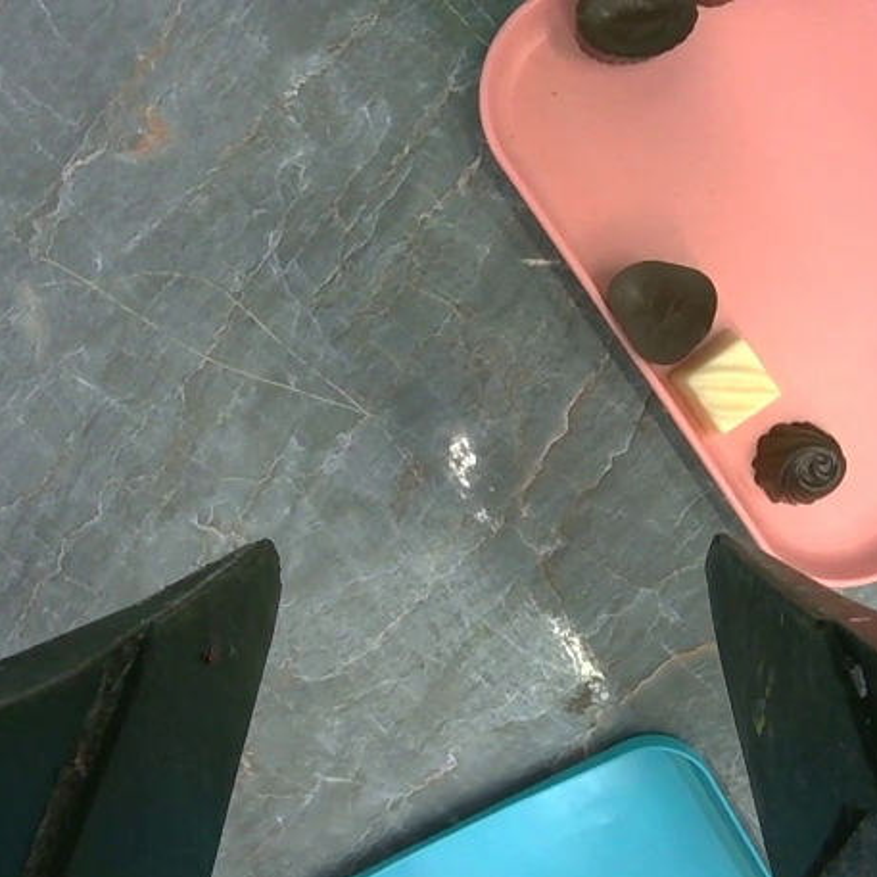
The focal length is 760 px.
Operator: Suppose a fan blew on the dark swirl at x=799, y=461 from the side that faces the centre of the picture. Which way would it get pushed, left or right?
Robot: right
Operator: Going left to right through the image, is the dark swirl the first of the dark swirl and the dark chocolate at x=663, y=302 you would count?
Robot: no
